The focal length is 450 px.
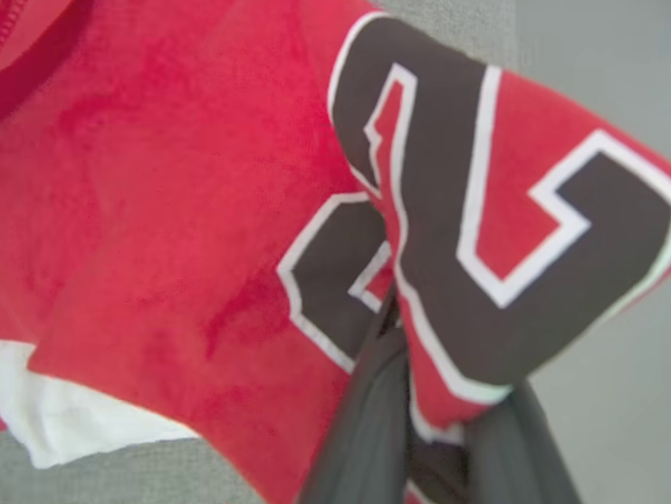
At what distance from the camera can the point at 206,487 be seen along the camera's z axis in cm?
18.3

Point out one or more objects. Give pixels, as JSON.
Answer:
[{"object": "printed red cloth", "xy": [148, 175]}]

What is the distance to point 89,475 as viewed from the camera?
0.18 metres

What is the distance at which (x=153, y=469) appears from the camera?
0.594 ft

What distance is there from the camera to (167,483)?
0.596ft

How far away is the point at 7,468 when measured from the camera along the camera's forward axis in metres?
0.18
